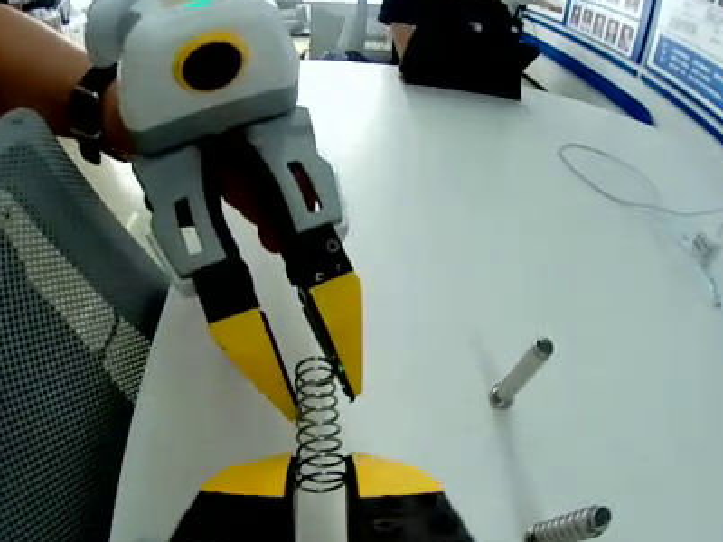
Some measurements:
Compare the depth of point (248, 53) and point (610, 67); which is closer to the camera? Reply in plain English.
Of point (248, 53) and point (610, 67), the one in front from the camera's view is point (248, 53).
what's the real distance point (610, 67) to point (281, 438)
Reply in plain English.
Point (610, 67) and point (281, 438) are 337.0 cm apart.
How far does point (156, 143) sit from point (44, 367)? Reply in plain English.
In the real scene, point (44, 367) and point (156, 143) are separated by 13.7 cm, point to point.
